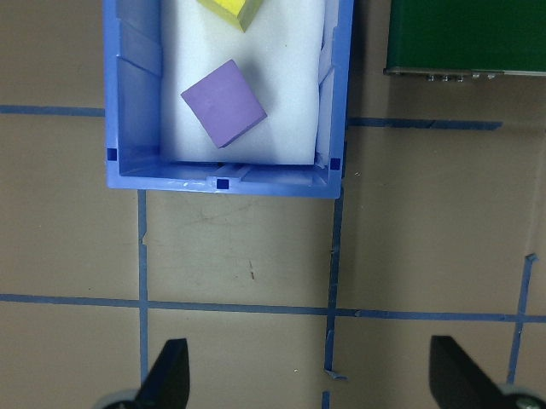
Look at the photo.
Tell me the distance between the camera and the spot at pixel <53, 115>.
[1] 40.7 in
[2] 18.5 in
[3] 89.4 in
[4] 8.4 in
2
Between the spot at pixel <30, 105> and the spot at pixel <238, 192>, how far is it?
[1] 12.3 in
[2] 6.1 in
1
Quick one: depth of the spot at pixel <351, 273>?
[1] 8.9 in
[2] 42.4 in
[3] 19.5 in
3
